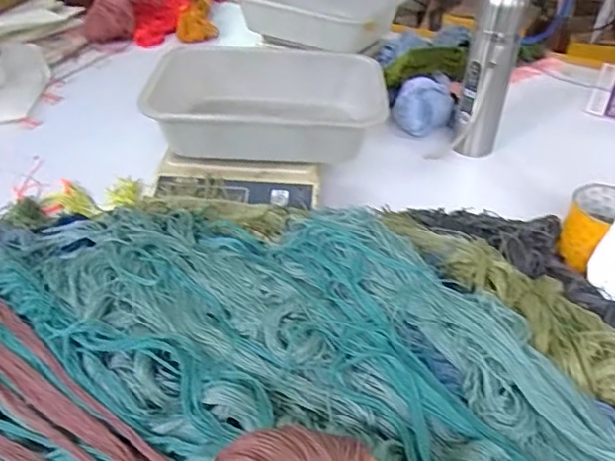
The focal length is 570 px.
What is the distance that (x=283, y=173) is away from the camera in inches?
26.93

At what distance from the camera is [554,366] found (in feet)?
1.41

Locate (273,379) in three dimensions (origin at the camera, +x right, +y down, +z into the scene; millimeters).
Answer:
(-26, 111, 425)

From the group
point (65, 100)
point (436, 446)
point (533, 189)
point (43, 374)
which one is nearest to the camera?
point (436, 446)

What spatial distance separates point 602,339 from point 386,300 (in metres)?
0.18

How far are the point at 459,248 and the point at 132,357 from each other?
0.31m

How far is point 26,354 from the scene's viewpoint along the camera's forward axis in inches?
17.68

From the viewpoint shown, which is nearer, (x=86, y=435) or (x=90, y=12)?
(x=86, y=435)

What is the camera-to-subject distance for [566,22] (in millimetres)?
2079

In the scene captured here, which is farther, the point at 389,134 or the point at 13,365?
the point at 389,134

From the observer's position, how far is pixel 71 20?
1.14 m

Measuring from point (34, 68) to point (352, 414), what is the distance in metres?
0.87

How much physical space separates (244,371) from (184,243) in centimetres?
14.9

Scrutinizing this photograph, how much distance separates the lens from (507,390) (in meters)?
0.41

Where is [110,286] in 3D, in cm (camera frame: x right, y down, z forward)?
(-16.4, 4.6, 47.1)

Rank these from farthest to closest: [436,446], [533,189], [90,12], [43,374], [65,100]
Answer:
[90,12], [65,100], [533,189], [43,374], [436,446]

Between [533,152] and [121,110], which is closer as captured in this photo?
[533,152]

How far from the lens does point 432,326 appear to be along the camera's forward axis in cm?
45.9

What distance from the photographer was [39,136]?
0.87 m

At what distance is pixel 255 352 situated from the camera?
0.44 m

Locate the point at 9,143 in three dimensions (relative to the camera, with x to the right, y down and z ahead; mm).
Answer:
(-434, -126, 827)

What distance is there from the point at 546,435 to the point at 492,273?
0.16m

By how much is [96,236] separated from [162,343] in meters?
0.14
